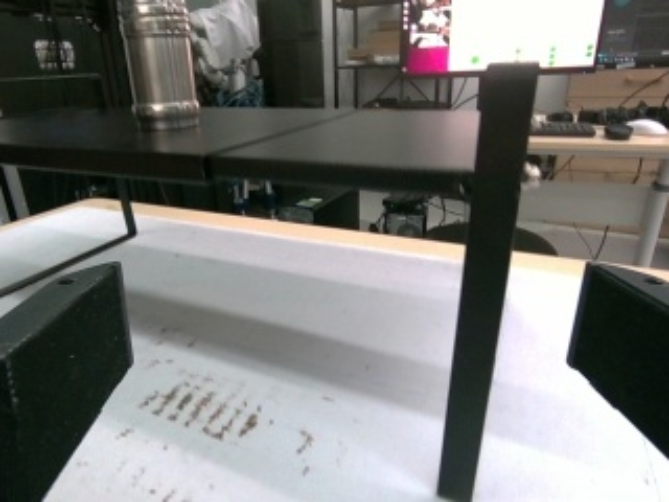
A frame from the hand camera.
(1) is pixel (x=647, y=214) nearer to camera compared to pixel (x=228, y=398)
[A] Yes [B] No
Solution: B
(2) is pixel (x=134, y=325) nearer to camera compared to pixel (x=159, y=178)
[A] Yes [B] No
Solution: B
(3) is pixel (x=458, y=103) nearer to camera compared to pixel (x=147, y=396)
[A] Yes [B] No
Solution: B
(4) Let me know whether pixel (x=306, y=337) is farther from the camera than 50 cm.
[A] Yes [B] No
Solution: B
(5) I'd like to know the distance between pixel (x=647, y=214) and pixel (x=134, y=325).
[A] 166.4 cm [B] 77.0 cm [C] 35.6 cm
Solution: A
